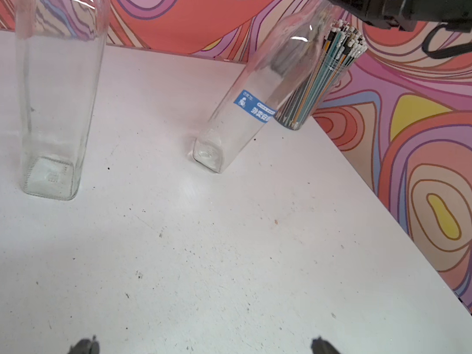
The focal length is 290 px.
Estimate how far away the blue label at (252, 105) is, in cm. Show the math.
Real size ≈ 4.8 cm
Edges: (239, 96), (270, 118)
Apparent size = √((270 - 239)² + (118 - 96)²) = 38 px
Distance from the camera = focal length × real size / apparent size = 290 × 4.8 / 38 = 36.6 cm
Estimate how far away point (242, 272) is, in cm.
35.6
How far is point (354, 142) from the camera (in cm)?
71.0
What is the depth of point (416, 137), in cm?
60.9
